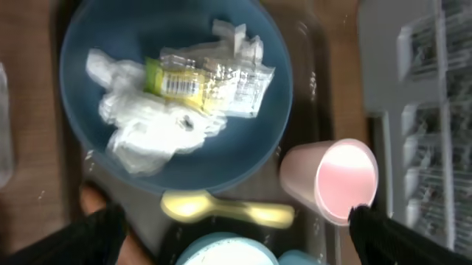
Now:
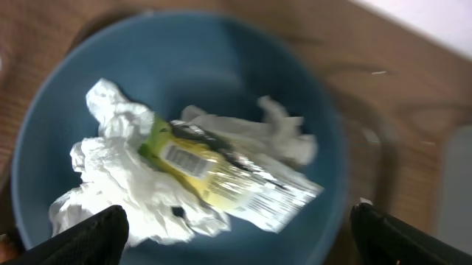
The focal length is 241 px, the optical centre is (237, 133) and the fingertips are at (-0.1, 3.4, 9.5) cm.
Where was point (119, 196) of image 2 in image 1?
[148, 127]
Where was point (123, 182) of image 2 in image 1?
[146, 116]
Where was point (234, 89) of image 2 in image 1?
[189, 22]
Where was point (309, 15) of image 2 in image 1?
out of view
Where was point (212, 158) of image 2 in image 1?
[197, 76]
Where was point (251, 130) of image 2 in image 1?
[215, 47]
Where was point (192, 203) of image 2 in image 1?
[196, 115]
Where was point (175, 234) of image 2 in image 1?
[192, 143]
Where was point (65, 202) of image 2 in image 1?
[113, 145]
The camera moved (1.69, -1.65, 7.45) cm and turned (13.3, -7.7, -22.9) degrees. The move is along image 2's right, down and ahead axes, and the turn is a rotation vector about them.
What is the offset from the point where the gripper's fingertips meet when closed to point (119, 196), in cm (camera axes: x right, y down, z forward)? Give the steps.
Match in image 1: (148, 127)
Lens distortion: small
Corrected for the turn = (148, 127) rotated by (-13.3, 7.7, 22.9) degrees = (180, 154)
Disparity in x = 180 − 119 = 61 px
Pixels from centre = 180 − 237 = -57 px
Depth = (focal length × move right − pixels from centre × move ahead) ÷ disparity = (241 × 1.69 − (-57) × 7.45) ÷ 61 = (407.29 − (-424.65)) ÷ 61 = 831.94 ÷ 61 = 13.6 cm
Right of the camera ≈ -6.8 cm
Down from the camera ≈ 3.7 cm
From the fingertips = (right, down, depth) − fingertips = (-6.8, 3.7, 13.6) − (-0.1, 3.4, 9.5) = (-6.7, 0.3, 4.1) cm
If I closed now, would that point be between the fingertips? no
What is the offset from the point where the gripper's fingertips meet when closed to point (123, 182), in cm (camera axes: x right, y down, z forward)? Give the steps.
Match in image 1: (146, 116)
Lens distortion: small
Corrected for the turn = (146, 116) rotated by (-13.3, 7.7, 22.9) degrees = (183, 144)
Disparity in x = 183 − 123 = 60 px
Pixels from centre = 183 − 237 = -54 px
Depth = (focal length × move right − pixels from centre × move ahead) ÷ disparity = (241 × 1.69 − (-54) × 7.45) ÷ 60 = (407.29 − (-402.3)) ÷ 60 = 809.59 ÷ 60 = 13.5 cm
Right of the camera = (x − centre x) × depth ÷ focal length = (123 − 237) × 13.5 ÷ 241 = -6.4 cm
Down from the camera = (y − centre y) × depth ÷ focal length = (182 − 133) × 13.5 ÷ 241 = 2.7 cm
From the fingertips = (right, down, depth) − fingertips = (-6.4, 2.7, 13.5) − (-0.1, 3.4, 9.5) = (-6.3, -0.7, 4.0) cm
If I closed now, would that point be between the fingertips? no
